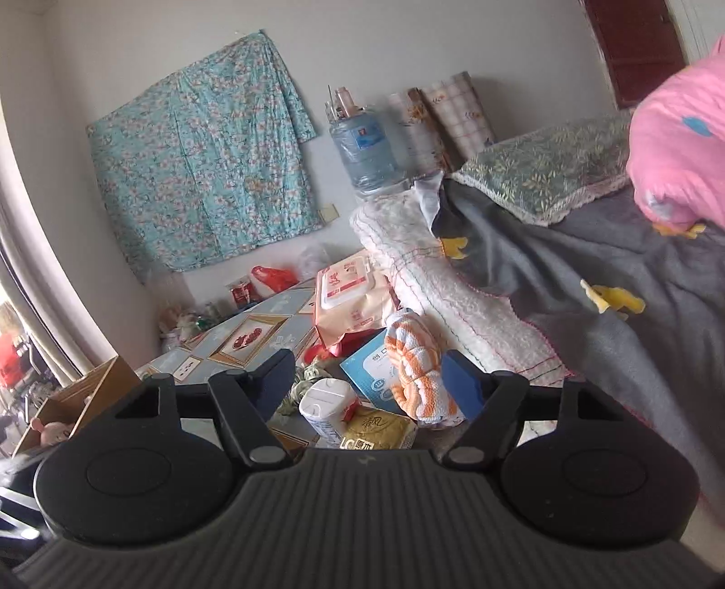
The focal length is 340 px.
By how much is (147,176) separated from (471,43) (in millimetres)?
2336

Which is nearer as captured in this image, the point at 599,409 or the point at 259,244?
the point at 599,409

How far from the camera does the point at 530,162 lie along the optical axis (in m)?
0.532

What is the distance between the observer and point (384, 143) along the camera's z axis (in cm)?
174.5

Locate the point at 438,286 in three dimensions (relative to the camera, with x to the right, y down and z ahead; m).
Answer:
(0.079, 0.005, 0.373)

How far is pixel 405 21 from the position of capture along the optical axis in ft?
5.631

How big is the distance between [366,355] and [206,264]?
1945mm

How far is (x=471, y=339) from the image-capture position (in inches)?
11.45

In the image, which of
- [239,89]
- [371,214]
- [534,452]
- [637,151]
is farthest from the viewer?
[239,89]

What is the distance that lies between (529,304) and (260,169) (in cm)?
187.6

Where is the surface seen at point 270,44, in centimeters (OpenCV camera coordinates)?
(-58.4, -142.0, 160.2)

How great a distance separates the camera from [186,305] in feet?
6.791

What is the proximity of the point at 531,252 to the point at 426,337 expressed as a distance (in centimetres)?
17.7

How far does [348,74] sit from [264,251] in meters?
1.217

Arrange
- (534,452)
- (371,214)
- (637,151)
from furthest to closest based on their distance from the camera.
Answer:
1. (371,214)
2. (637,151)
3. (534,452)

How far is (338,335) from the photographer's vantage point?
0.463 m

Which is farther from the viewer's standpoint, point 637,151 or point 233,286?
point 233,286

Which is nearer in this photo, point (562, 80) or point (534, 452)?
point (534, 452)

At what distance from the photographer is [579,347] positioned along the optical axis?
0.779 ft

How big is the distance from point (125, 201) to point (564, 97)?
318.1 centimetres

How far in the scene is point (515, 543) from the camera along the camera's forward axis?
3.5cm

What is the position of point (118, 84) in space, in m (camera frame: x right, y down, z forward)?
(-1.636, -1.285, 1.464)

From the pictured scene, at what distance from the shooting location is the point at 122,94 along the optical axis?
1.498m
